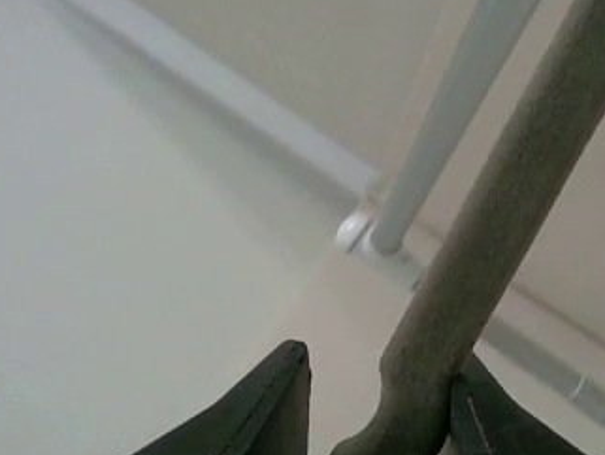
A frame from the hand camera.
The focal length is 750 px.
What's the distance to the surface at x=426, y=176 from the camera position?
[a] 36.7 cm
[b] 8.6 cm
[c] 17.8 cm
[a] 36.7 cm
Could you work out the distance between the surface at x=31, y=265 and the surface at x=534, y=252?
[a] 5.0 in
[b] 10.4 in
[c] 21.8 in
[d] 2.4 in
[c] 21.8 in
